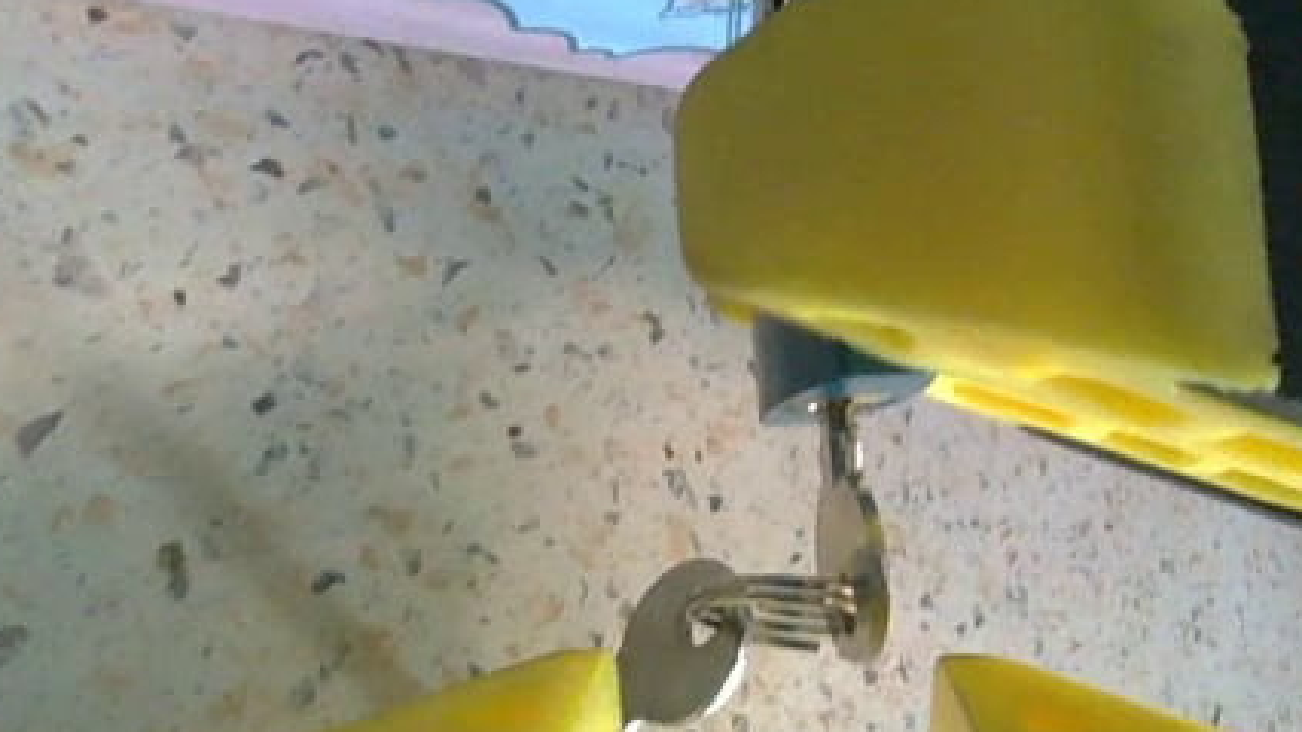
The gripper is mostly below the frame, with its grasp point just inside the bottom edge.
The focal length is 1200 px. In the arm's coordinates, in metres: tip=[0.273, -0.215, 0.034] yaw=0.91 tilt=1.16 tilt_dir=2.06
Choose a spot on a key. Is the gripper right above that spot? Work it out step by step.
Key: pixel (660, 632)
Spot straight below the gripper: (774, 724)
Gap right in the image ≈ 0.005 m, ignoring height (the point only appears left of the landing spot because of the viewpoint)
Gap up in the image ≈ 0.011 m
Image right, in the arm's axes = (cos(yaw), sin(yaw)) = (cos(0.91), sin(0.91)) = (0.614, 0.790)
Image up, in the arm's axes = (-sin(yaw), cos(yaw)) = (-0.790, 0.614)
Move = gap right * image right + gap up * image up = 0.005 * (0.614, 0.790) + 0.011 * (-0.790, 0.614) = (-0.006, 0.011) m
Target = tip + move = (0.273, -0.215) + (-0.006, 0.011) = (0.267, -0.204) m
Distance to move = sqrt((-0.006)^2 + 0.011^2) = 0.013 m
Lined up (within 0.02 m)? 0.013 < 0.02, so yes
